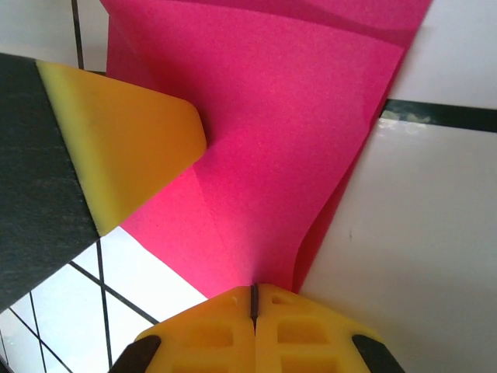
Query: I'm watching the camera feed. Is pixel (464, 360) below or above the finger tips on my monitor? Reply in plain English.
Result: Pixel (464, 360) appears below the finger tips in the picture.
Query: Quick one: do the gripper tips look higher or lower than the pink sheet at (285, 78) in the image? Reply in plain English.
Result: In the image, the gripper tips appear lower than the pink sheet at (285, 78).
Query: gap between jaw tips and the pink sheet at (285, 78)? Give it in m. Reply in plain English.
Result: The gap from the gripper tips to the pink sheet is around 0.065m.
